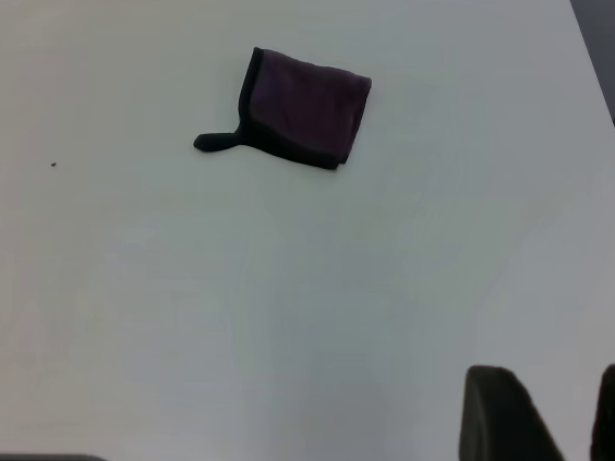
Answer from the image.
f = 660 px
> Please give distance of the spot at pixel [372, 244] from the purple rag near [304, 105].
a) 5.8 inches
b) 2.8 inches
a
> How far away from the viewer does the spot at pixel [592, 34] sit?
a) 18.1 inches
b) 35.9 inches
b
> So how far away from us is the spot at pixel [227, 100] in this picture?
a) 5.3 inches
b) 8.8 inches
c) 24.8 inches
d) 14.8 inches
c
> Estimate how far from the lens the purple rag near [304, 105] is.
a) 15.1 inches
b) 24.0 inches
b
> Depth of the spot at pixel [301, 413] from the viewer?
a) 9.7 inches
b) 13.6 inches
c) 19.1 inches
c
> Depth check: is the spot at pixel [372, 244] in front of the spot at pixel [294, 40] from the camera's point of view?
a) No
b) Yes
b
